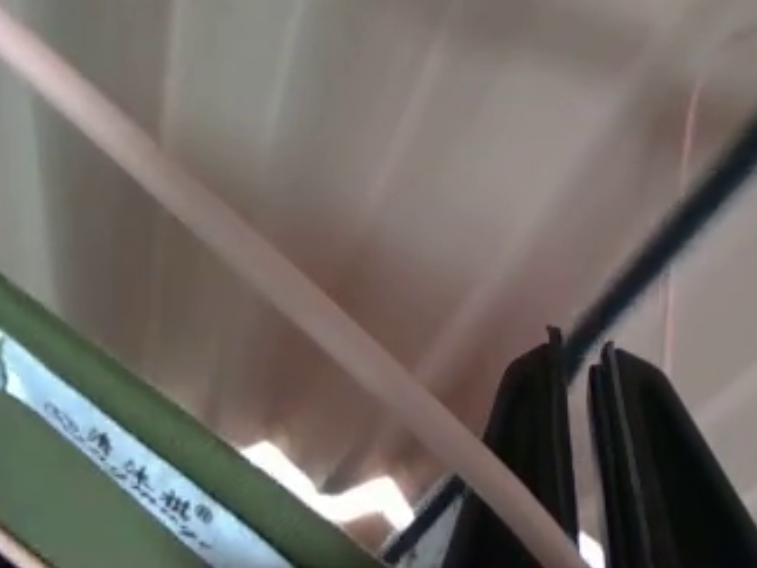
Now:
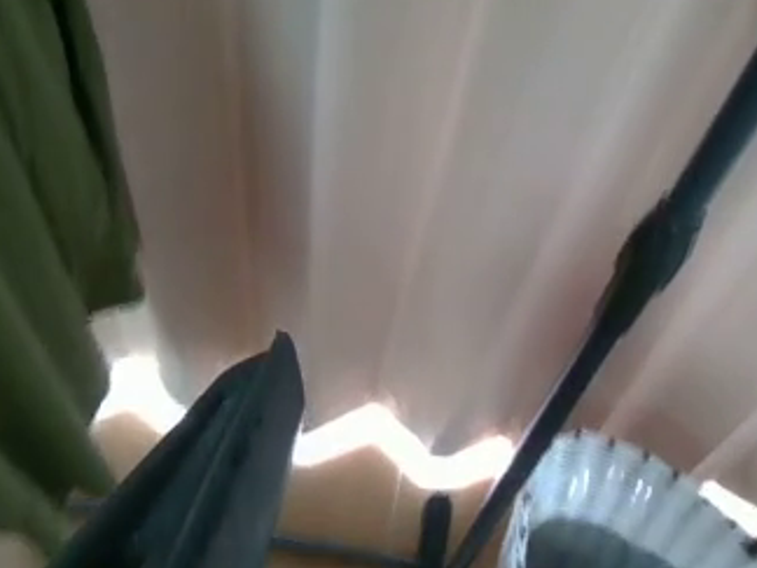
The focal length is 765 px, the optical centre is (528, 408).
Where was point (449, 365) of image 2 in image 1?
[337, 405]
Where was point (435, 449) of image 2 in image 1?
[317, 481]
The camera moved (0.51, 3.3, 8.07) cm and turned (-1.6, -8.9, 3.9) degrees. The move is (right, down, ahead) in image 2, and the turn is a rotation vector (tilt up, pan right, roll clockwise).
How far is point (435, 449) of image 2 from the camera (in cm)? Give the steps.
Match in image 1: (317, 481)
Lens distortion: small
Corrected for the turn = (317, 481) rotated by (1.6, 8.9, -3.9) degrees = (445, 467)
Disparity in y = 467 - 449 = 18 px
Pixels from centre = 467 - 408 = 59 px
Depth = (focal length * move down - pixels from centre * move ahead) / disparity = (765 * 3.3 - 59 * 8.07) / 18 = (2524.5 - 476.13) / 18 = 2048.37 / 18 = 113.8 cm
